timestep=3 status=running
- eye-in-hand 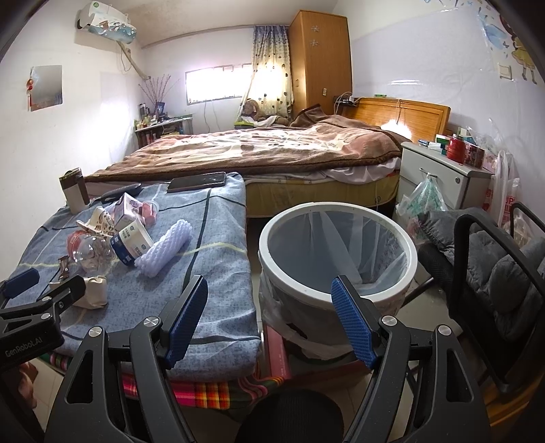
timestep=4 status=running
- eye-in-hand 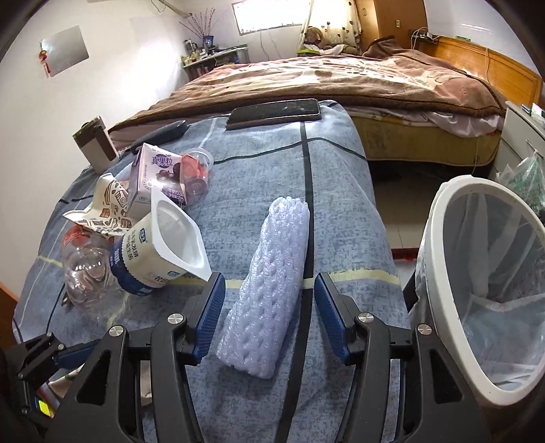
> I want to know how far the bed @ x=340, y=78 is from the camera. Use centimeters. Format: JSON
{"result_cm": 67}
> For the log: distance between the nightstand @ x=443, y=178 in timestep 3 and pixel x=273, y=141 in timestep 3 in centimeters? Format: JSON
{"result_cm": 112}
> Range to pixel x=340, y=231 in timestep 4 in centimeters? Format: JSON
{"result_cm": 14}
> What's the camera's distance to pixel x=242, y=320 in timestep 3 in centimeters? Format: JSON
{"result_cm": 19}
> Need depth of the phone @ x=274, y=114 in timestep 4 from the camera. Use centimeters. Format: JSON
{"result_cm": 31}
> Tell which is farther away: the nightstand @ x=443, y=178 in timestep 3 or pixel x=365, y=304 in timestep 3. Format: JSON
{"result": "nightstand @ x=443, y=178 in timestep 3"}
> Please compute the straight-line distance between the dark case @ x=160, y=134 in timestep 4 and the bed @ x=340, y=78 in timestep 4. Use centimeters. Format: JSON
{"result_cm": 75}
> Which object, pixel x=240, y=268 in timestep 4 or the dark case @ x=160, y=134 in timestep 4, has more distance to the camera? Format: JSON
{"result": "dark case @ x=160, y=134 in timestep 4"}
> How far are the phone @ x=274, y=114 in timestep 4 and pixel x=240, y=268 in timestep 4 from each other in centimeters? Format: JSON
{"result_cm": 27}
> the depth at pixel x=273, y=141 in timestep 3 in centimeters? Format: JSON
{"result_cm": 140}
